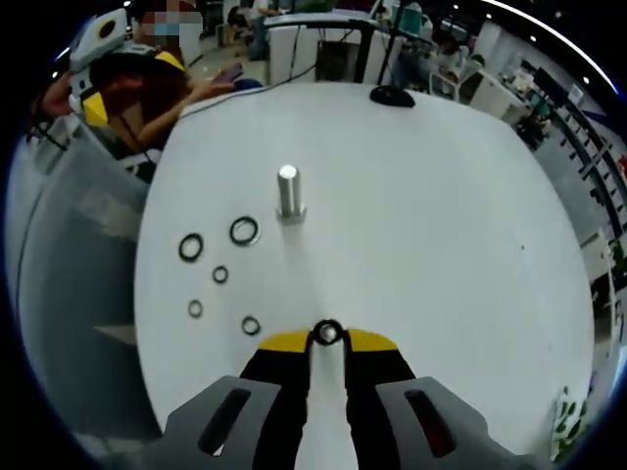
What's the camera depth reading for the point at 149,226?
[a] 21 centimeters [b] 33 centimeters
a
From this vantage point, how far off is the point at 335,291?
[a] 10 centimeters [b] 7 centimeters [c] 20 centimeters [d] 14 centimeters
c
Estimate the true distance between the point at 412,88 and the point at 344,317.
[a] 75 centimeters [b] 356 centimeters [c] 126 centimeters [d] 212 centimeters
d
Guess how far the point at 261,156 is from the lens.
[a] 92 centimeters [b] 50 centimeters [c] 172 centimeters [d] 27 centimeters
d
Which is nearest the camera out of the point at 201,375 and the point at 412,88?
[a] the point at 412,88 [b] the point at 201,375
b
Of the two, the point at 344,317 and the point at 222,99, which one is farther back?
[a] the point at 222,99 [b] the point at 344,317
a
